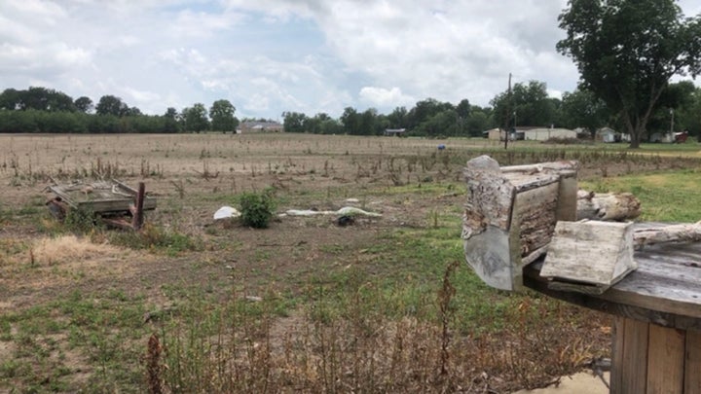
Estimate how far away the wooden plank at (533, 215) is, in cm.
197.4
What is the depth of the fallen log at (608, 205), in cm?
272.5
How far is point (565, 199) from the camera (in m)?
2.11
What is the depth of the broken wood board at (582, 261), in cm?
183.0
